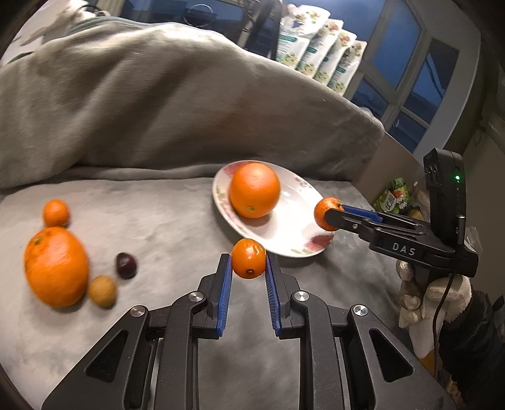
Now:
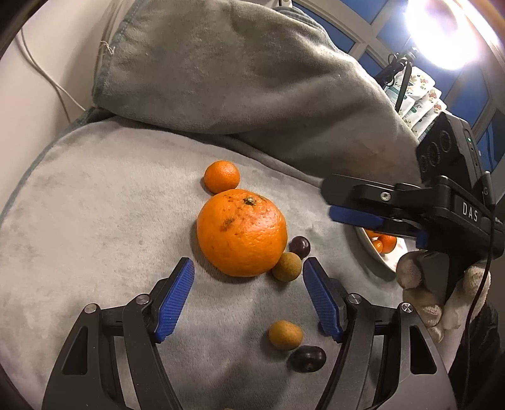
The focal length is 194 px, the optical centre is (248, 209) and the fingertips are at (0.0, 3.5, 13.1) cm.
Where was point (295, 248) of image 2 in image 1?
[117, 268]
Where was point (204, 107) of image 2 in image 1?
[42, 154]
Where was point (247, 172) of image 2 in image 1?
[84, 197]
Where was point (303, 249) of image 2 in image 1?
[123, 267]
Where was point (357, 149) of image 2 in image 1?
[204, 118]
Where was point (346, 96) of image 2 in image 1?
[155, 69]
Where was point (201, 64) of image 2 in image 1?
[27, 120]
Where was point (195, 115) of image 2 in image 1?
[40, 164]
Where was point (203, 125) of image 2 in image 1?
[48, 170]
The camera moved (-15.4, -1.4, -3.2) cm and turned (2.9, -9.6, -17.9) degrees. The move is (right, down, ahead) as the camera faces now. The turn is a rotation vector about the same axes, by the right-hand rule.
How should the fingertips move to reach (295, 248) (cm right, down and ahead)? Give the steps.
Match in image 1: (117, 268)
Lens distortion: too large to triangulate
Depth by eye ~ 18.9 cm
Right of the camera ~ 4.7 cm
Down from the camera ~ 4.0 cm
From the fingertips = (right, down, depth) - fingertips = (4.7, 4.0, 18.9) - (0.0, 3.5, 13.1) = (4.7, 0.5, 5.8) cm
Between the fingers? no
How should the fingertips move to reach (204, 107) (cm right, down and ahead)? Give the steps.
Match in image 1: (42, 154)
Lens distortion: too large to triangulate
Depth by eye ~ 20.6 cm
Right of the camera ~ -5.4 cm
Down from the camera ~ -12.4 cm
From the fingertips = (right, down, depth) - fingertips = (-5.4, -12.4, 20.6) - (0.0, 3.5, 13.1) = (-5.4, -15.9, 7.5) cm
Between the fingers? no
